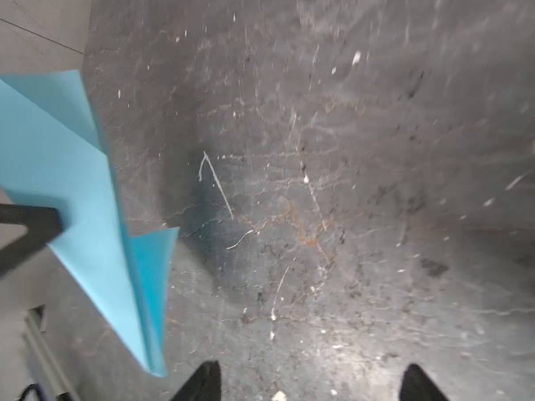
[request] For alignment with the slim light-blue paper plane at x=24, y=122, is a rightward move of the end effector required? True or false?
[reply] false
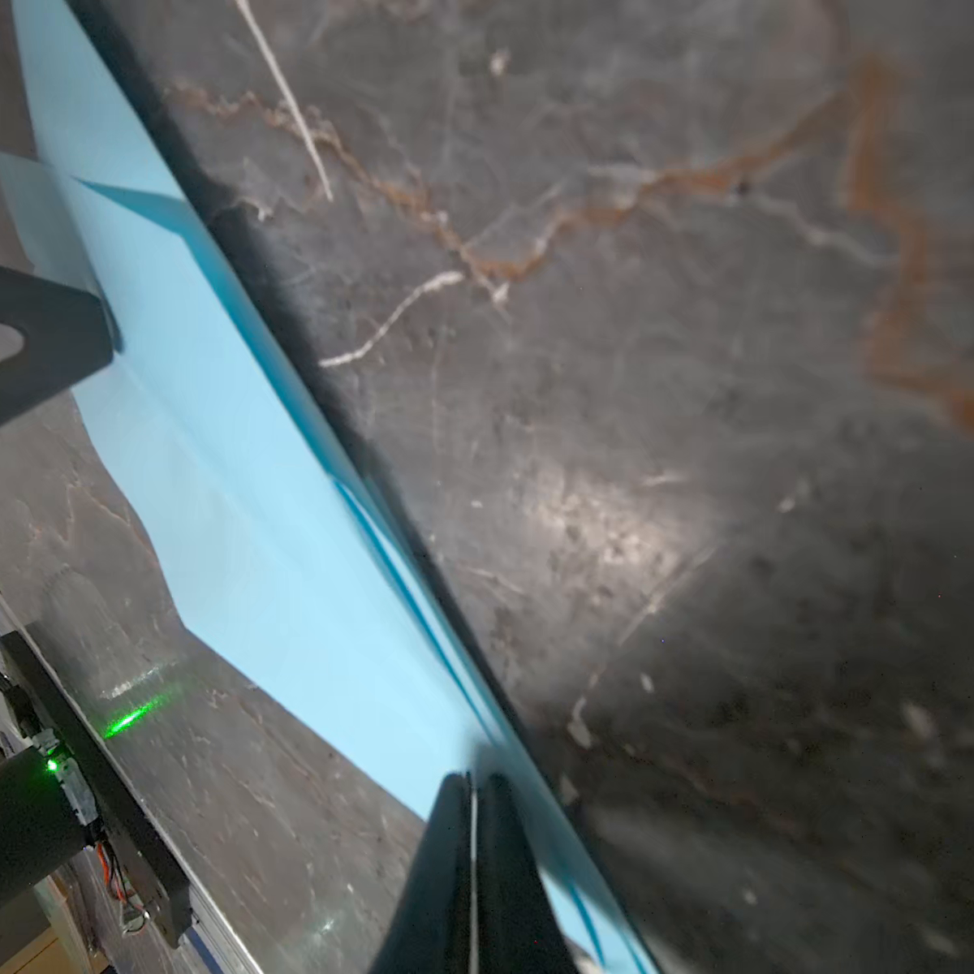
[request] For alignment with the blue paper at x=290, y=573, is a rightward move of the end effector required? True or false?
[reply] false
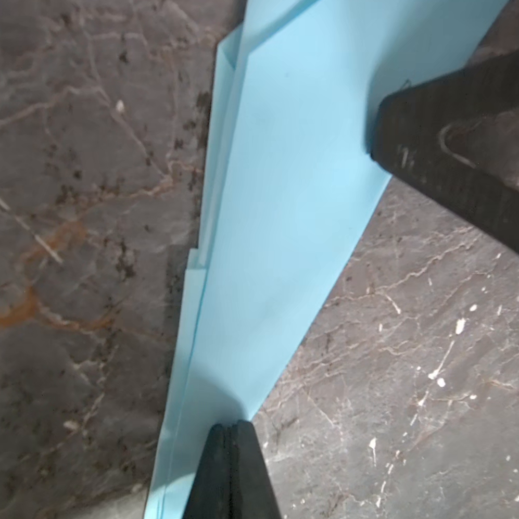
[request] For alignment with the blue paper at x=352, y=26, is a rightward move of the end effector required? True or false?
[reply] true
